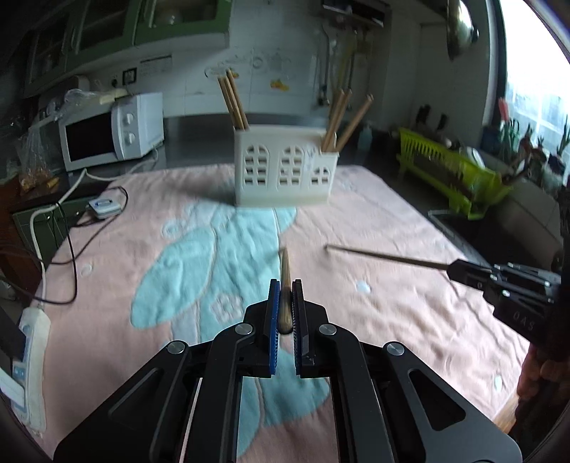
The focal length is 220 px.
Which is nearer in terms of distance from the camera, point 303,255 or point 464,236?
point 303,255

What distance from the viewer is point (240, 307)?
23.3 centimetres

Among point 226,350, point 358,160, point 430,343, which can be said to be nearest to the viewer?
point 226,350

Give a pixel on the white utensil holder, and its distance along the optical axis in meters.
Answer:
(285, 176), 0.387 meters

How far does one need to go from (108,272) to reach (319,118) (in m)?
1.176

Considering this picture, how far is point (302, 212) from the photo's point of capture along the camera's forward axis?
1.342 ft

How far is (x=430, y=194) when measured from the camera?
2.163 feet

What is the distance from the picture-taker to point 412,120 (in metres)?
1.003

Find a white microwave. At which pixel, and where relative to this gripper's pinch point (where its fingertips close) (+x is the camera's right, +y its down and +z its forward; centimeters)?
(110, 132), offset (-65.1, -39.7, 42.2)

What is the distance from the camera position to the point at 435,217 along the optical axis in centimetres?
51.4

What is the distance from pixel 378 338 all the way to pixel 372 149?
1.069 metres

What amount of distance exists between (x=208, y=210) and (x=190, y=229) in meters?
0.066

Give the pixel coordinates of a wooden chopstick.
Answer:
(284, 285)

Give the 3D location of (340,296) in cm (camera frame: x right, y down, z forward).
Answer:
(6.5, 8.2, 25.8)

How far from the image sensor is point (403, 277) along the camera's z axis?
11.39 inches

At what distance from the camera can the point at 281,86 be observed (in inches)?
37.42

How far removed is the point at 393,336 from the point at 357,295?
72 mm

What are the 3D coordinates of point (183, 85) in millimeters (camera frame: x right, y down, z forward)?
(-511, -711, 818)

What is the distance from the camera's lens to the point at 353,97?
40.87 inches

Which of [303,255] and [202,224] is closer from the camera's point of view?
[303,255]
